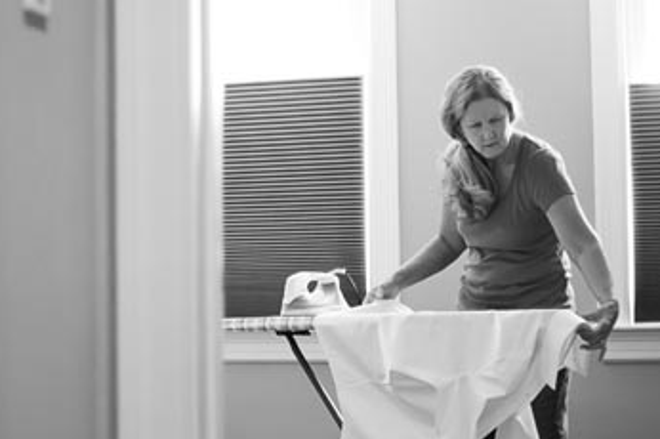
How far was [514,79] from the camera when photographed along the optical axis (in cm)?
538

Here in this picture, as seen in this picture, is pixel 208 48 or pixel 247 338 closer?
pixel 208 48

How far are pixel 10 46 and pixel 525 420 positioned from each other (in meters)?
2.48

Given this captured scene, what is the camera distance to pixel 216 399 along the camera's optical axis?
187 centimetres

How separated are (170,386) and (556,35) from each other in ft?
12.5

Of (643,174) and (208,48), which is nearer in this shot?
(208,48)

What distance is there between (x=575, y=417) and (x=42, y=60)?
394 centimetres

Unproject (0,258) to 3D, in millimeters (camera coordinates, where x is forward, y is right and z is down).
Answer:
(1518, -346, 41)

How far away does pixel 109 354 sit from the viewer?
1798 mm

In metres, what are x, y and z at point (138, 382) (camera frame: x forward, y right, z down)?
(1.78, -0.23, 0.20)

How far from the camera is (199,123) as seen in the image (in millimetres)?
1843

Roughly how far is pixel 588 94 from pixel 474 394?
1.93m

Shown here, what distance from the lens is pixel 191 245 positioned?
180 cm

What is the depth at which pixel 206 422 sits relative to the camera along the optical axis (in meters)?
1.83

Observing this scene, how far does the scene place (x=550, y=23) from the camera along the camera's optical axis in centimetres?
537

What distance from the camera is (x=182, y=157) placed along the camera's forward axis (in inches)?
70.9

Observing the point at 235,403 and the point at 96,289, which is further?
the point at 235,403

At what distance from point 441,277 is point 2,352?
3.92 metres

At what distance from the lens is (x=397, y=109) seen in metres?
5.44

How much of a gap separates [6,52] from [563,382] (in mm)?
2647

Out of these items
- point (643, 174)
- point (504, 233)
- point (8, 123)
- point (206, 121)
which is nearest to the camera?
point (8, 123)

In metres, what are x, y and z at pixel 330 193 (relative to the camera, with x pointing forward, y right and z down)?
(5.52, 0.00, -0.10)

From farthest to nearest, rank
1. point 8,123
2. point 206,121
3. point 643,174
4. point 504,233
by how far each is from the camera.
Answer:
1. point 643,174
2. point 504,233
3. point 206,121
4. point 8,123
